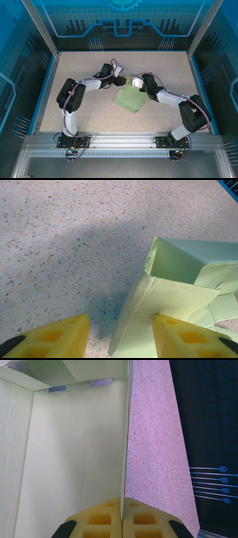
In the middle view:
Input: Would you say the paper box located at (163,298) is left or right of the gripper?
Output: right
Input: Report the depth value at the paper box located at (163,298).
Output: 8.1 cm
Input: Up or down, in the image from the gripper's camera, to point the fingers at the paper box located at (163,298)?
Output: up
